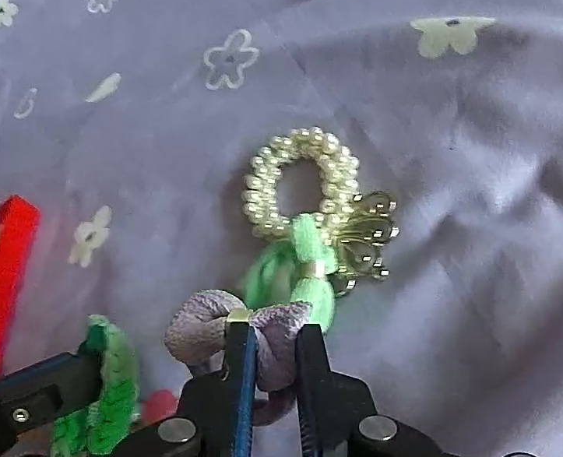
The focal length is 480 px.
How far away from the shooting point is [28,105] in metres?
0.44

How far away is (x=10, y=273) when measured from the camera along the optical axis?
303 millimetres

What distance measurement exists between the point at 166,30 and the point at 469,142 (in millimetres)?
294

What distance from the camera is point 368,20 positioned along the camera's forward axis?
0.804ft

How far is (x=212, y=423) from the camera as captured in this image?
0.08 m

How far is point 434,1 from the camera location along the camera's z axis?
228mm

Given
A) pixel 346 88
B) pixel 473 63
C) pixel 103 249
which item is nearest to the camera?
pixel 473 63

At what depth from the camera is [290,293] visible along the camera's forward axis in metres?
0.17

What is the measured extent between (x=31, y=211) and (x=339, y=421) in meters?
0.33

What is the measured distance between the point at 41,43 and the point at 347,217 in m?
0.45

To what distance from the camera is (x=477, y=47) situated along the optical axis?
192 mm

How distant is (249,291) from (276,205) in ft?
0.15

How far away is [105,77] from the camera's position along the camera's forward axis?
15.20 inches

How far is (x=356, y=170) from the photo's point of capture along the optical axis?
204 mm

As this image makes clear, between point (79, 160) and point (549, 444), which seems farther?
point (79, 160)

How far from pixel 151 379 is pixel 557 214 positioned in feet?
0.60

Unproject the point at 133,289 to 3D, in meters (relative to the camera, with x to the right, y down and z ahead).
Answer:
(-0.077, 0.032, 0.242)

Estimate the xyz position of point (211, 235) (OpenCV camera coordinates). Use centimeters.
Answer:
(-3.4, 0.4, 23.3)

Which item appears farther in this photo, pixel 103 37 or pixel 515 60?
pixel 103 37

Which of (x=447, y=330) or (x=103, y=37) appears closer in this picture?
(x=447, y=330)

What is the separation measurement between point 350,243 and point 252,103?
0.381 feet

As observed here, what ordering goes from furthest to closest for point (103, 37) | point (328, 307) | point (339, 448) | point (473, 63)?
point (103, 37)
point (473, 63)
point (328, 307)
point (339, 448)

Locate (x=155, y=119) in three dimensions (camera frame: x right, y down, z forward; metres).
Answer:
(-0.084, -0.073, 0.308)
